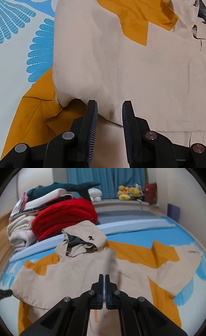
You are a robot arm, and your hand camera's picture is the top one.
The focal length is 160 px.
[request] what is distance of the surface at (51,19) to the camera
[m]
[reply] 0.26 m
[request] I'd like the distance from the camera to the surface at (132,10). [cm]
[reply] 29 cm
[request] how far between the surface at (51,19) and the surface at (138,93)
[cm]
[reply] 20 cm
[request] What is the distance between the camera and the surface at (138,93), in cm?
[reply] 24 cm
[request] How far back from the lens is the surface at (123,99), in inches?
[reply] 9 in
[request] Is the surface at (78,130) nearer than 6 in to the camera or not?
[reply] yes
